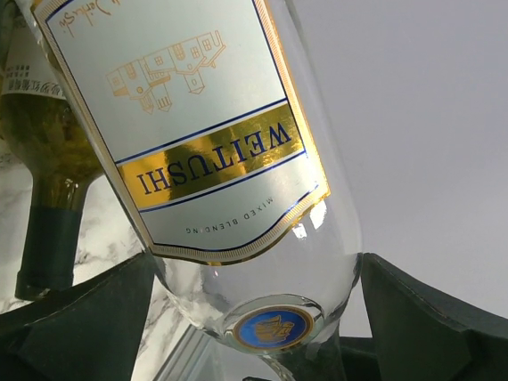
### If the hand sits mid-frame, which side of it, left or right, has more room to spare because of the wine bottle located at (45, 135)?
right

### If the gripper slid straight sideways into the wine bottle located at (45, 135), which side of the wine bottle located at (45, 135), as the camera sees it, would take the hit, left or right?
right

